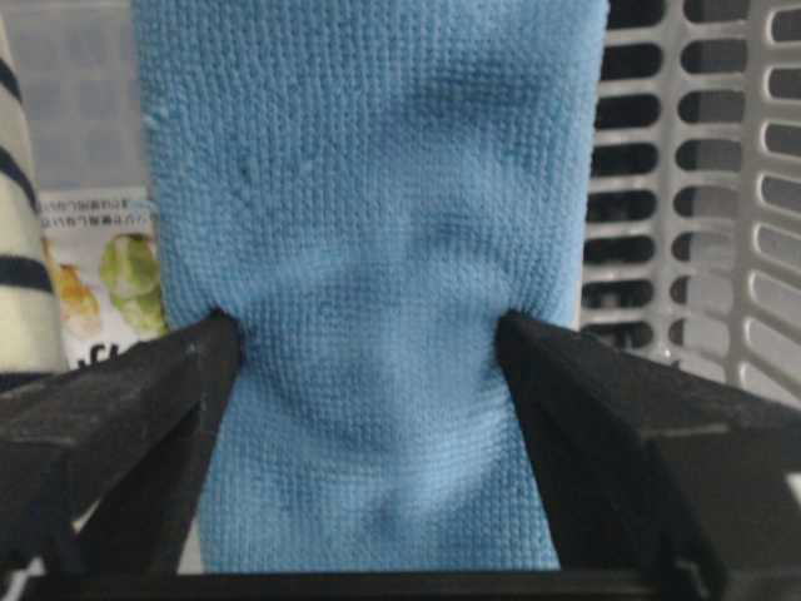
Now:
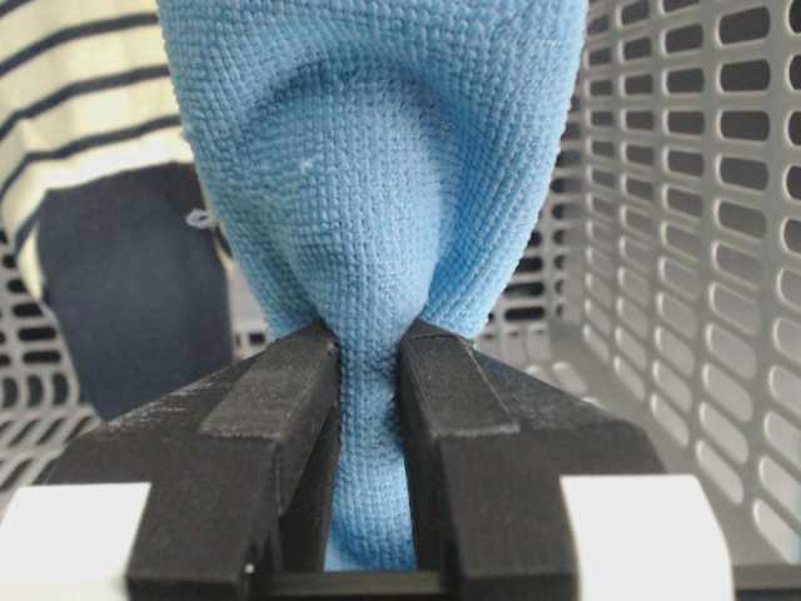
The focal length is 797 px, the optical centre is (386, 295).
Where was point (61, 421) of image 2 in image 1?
out of view
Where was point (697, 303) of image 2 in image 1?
out of view
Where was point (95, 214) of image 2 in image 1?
out of view
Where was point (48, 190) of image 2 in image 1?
out of view
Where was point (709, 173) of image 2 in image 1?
out of view
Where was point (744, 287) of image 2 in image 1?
out of view
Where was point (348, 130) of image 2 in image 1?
moved
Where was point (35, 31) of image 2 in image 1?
out of view
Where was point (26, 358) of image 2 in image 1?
out of view
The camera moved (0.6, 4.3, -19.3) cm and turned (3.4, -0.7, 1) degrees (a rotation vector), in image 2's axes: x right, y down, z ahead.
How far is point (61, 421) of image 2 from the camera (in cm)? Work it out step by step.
Same point in image 1: out of view, so can't triangulate
Depth by eye ≈ 45.8 cm
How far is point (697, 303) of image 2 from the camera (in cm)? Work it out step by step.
Same point in image 1: out of view, so can't triangulate
Depth by eye ≈ 31.6 cm
